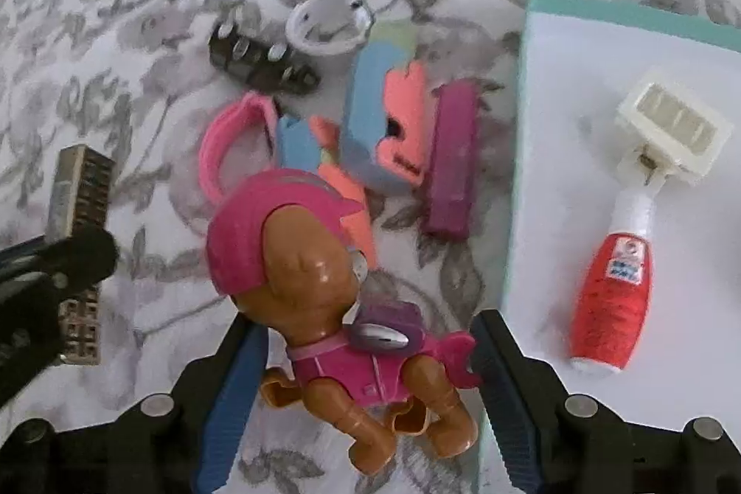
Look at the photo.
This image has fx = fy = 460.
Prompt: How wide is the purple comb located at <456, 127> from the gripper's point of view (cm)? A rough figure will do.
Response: 2

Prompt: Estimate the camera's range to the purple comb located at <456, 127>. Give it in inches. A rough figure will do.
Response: 8

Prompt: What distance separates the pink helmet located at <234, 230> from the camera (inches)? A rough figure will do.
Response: 4

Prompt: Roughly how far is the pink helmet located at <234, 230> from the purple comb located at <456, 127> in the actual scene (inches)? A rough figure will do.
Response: 5

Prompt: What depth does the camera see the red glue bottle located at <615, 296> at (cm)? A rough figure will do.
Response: 14

